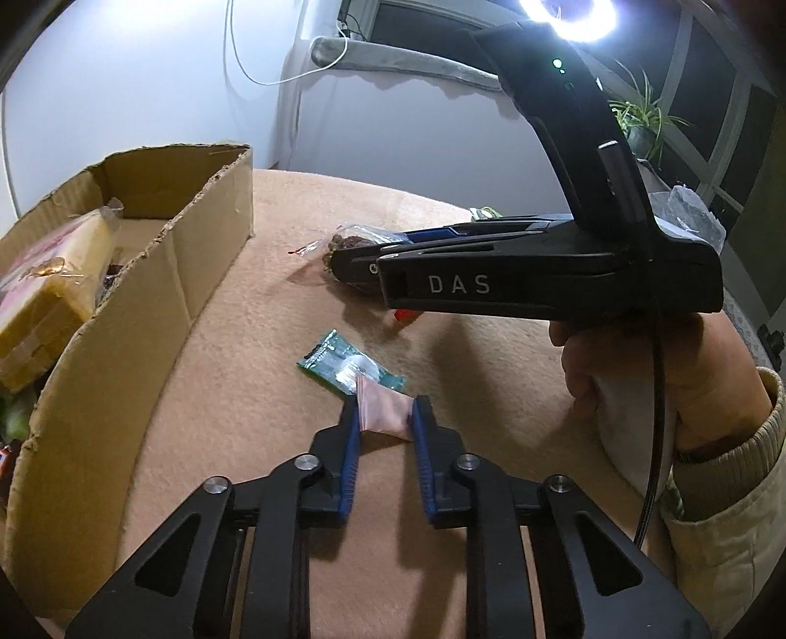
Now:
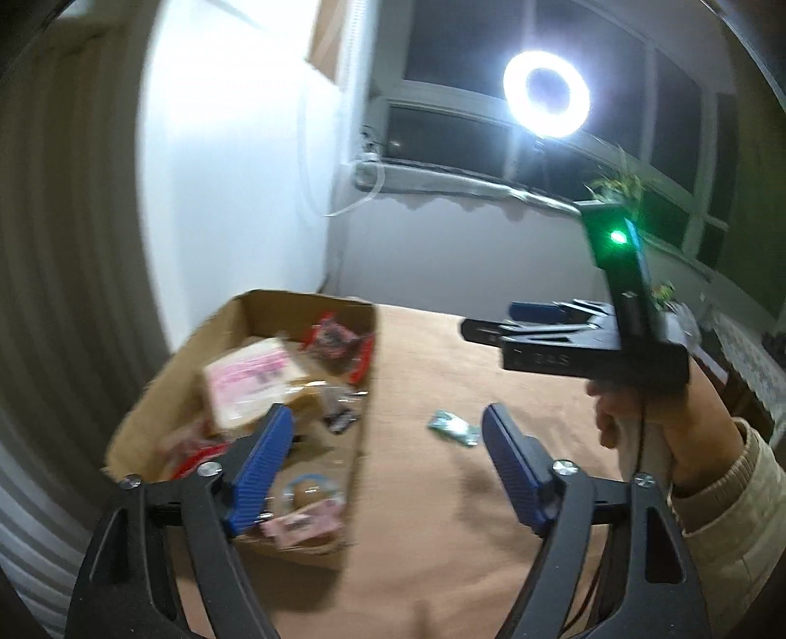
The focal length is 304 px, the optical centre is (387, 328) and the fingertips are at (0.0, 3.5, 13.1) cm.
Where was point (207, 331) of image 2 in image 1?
[37, 217]
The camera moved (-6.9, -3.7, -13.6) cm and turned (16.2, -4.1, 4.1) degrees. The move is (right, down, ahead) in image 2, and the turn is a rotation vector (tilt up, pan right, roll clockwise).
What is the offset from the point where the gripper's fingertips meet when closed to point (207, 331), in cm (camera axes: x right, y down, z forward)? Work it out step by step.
In image 1: (37, 217)
Lens distortion: too large to triangulate
Estimated depth ≈ 26.2 cm
Right of the camera ≈ -17.8 cm
Down from the camera ≈ 0.3 cm
Offset = (right, down, depth) - fingertips = (-17.8, 0.3, 26.2) - (0.0, 3.5, 13.1) = (-17.8, -3.2, 13.1) cm
Is that point where the fingertips would close? no
